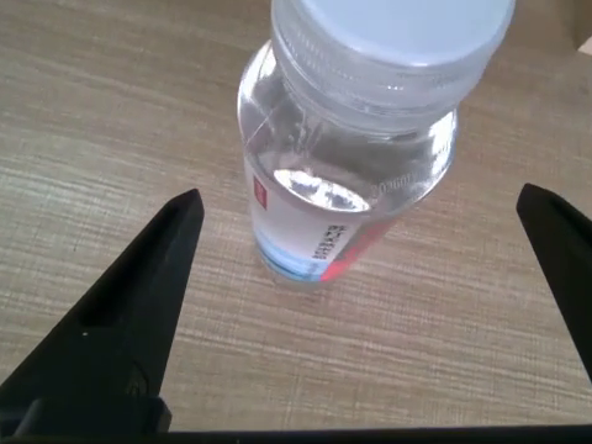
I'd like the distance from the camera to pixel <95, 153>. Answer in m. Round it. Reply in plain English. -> Seen from the camera, pixel <95, 153> lies at a depth of 0.27m.
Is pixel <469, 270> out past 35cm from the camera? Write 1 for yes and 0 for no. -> 0
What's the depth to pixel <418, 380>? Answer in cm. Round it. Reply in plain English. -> In camera coordinates, pixel <418, 380> has a depth of 25cm.
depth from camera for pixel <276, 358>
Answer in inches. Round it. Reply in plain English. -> The camera is separated from pixel <276, 358> by 10in.
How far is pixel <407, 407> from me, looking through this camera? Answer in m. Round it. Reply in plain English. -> In this image, the depth of pixel <407, 407> is roughly 0.24m.
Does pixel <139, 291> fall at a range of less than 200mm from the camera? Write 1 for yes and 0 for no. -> 1
